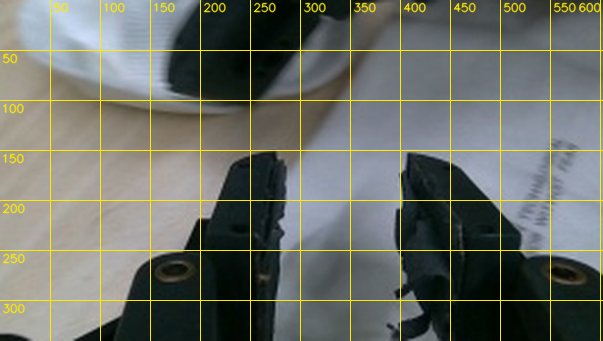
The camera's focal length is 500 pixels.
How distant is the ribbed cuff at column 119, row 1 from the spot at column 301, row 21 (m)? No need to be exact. ~0.06m.
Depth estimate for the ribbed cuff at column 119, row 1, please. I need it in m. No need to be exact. ~0.14m.
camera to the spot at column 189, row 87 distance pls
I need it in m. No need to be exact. ~0.13m.
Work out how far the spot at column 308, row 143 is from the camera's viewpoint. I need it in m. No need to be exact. ~0.14m.
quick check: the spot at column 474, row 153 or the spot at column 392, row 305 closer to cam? The spot at column 392, row 305.
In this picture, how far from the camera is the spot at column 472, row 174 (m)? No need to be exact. ~0.14m.
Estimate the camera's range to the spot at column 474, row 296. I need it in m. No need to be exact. ~0.07m.
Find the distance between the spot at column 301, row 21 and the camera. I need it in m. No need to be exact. ~0.12m.
